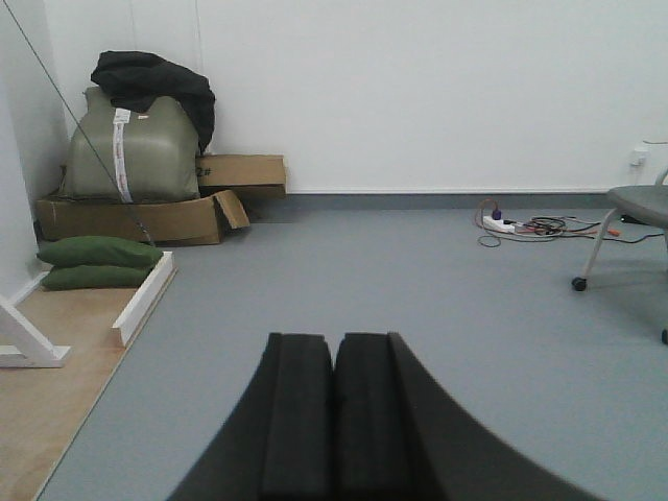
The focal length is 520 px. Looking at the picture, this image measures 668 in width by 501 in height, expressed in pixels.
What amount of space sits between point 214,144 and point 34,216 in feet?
3.254

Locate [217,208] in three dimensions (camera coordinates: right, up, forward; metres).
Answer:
(-0.587, 0.127, 2.620)

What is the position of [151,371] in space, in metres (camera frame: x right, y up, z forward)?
(-0.571, -0.433, 1.638)

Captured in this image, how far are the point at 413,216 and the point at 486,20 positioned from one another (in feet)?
3.672

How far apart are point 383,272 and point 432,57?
1287 mm

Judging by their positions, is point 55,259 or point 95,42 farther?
point 95,42

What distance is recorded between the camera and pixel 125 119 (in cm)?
252.8

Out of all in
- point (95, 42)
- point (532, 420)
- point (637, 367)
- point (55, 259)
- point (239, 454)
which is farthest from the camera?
point (95, 42)

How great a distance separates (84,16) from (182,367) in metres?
2.095

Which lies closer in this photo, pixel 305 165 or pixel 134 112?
pixel 134 112

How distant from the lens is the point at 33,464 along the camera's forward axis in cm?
126.4

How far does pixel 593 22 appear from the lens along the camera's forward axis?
2777 mm

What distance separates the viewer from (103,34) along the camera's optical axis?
2789 mm

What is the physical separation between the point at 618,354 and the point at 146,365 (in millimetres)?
1541

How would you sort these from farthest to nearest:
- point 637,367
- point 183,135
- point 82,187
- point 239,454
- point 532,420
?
point 183,135 → point 82,187 → point 637,367 → point 532,420 → point 239,454

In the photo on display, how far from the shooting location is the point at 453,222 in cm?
292.0

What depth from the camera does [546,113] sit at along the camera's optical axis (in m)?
2.948

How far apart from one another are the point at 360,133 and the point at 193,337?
1.628 metres

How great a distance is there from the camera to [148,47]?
2812 mm

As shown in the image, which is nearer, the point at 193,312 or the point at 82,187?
the point at 193,312

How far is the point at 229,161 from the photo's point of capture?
2795mm

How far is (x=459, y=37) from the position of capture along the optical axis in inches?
110.19

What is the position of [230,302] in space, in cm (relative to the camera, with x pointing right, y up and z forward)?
(-41.0, -27.3, 205.5)
